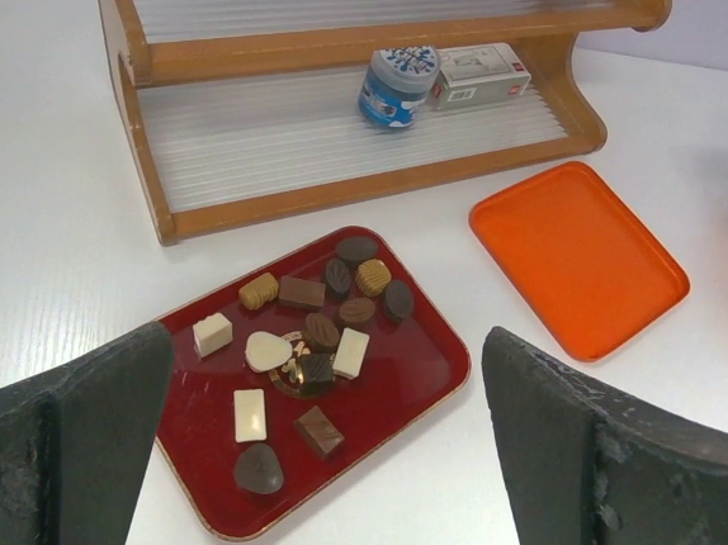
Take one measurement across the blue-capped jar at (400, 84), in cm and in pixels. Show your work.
Physical size ≈ 6.1 cm
Endpoints: (366, 73), (428, 93)
Size in the image = sqrt((428 - 366)^2 + (93 - 73)^2) = 65 px
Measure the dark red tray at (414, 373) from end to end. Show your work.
Physical size ≈ 24.0 cm
Endpoints: (168, 458), (412, 278)
Size in the image = sqrt((412 - 168)^2 + (458 - 278)^2) = 303 px
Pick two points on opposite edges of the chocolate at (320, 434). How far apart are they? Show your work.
Physical size ≈ 3.3 cm
Endpoints: (304, 415), (334, 451)
Size in the image = sqrt((334 - 304)^2 + (451 - 415)^2) = 47 px
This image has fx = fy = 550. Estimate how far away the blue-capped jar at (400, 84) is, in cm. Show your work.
Distance from the camera = focal length * physical size / size in the image = 550 * 6.1 / 65 = 51.6 cm
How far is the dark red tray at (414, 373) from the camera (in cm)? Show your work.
Distance from the camera = focal length * physical size / size in the image = 550 * 24.0 / 303 = 43.6 cm
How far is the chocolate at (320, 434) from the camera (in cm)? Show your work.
Distance from the camera = focal length * physical size / size in the image = 550 * 3.3 / 47 = 38.6 cm
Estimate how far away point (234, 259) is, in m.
0.460
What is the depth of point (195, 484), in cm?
36.6
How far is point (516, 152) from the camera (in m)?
0.578
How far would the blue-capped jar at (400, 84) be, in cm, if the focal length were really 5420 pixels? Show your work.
Distance from the camera = focal length * physical size / size in the image = 5420 * 6.1 / 65 = 508.6 cm
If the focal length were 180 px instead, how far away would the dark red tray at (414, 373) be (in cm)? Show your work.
Distance from the camera = focal length * physical size / size in the image = 180 * 24.0 / 303 = 14.3 cm
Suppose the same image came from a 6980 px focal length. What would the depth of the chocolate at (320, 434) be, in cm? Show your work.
Distance from the camera = focal length * physical size / size in the image = 6980 * 3.3 / 47 = 490.1 cm
